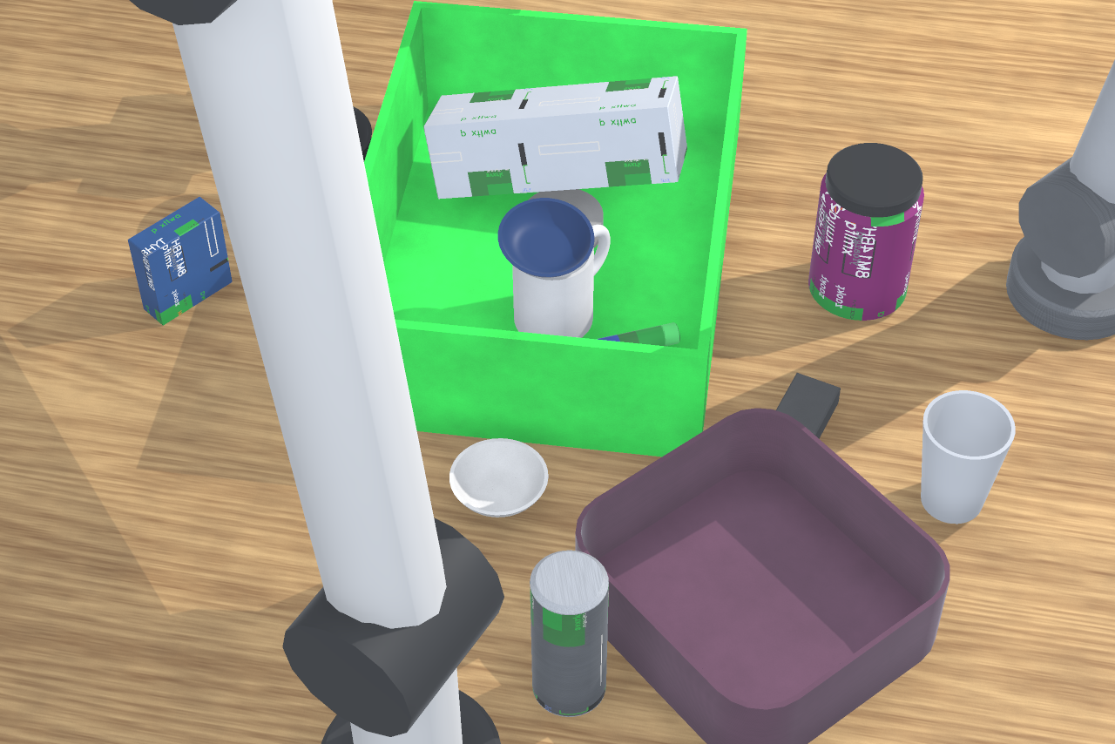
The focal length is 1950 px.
Guess how far pixel (276, 539) is from the lens. (Unit: centimetres) Use a full sentence.
Measured from the camera, pixel (276, 539) is 150 centimeters away.
What's the 3D distance pixel (599, 22) to the jar near (866, 231) in centimetres? Use a full sentence.
Between pixel (599, 22) and the jar near (866, 231), the distance is 33 centimeters.
Judging from the image, how far is the block near (810, 402) from the box near (180, 260) in centimetres? Use a full sentence.
The distance of the block near (810, 402) from the box near (180, 260) is about 53 centimeters.
Depth of the jar near (866, 231) from the viewer in centimetres? Use a full sentence.
From the viewpoint of this photo, the jar near (866, 231) is 157 centimeters away.
I want to know how far pixel (487, 429) is from the camera. (Unit: centimetres) Use a full sentence.
Pixel (487, 429) has a depth from the camera of 156 centimeters.
How far does the block near (810, 402) lie from the point of view of this shot in centimetres? Use a full sentence.
The depth at the block near (810, 402) is 157 centimeters.
Find the distance between pixel (668, 89) and pixel (276, 539). (Unit: centimetres) Use a full sentence.
distance from pixel (668, 89) to pixel (276, 539) is roughly 52 centimeters
Compute the depth of the box near (180, 260) in camera coordinates. (Unit: centimetres) Use a full sentence.
The depth at the box near (180, 260) is 162 centimeters.
